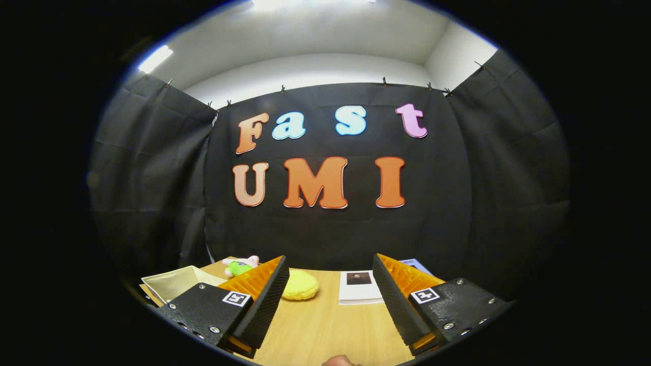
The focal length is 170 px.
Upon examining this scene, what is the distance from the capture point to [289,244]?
884 mm

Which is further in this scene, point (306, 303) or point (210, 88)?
point (210, 88)

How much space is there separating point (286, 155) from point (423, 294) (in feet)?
3.225

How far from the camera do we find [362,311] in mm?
383

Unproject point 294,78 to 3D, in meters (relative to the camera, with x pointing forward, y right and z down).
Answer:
(1.473, -0.416, -1.463)

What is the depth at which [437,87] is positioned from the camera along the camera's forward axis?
0.832m

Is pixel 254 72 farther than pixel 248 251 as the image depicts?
Yes

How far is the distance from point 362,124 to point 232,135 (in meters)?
0.972

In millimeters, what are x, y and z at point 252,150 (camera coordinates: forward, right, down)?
(1010, -524, -300)

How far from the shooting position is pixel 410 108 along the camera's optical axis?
2.692 ft

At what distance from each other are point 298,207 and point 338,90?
2.987 ft

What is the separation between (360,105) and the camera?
0.884m

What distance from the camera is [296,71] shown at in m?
1.487

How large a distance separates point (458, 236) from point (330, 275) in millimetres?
717

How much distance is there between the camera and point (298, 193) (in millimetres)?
905

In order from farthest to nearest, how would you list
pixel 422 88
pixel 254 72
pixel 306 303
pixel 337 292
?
pixel 254 72 → pixel 422 88 → pixel 337 292 → pixel 306 303

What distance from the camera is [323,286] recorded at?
0.566 m

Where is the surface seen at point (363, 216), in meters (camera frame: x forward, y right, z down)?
(0.819, 0.168, 0.157)

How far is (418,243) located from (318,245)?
53.9 centimetres

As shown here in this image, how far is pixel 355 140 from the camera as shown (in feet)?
2.843

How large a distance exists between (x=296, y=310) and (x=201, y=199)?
1098 millimetres

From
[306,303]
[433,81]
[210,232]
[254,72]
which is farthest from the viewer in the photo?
[254,72]

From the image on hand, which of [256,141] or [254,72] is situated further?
[254,72]
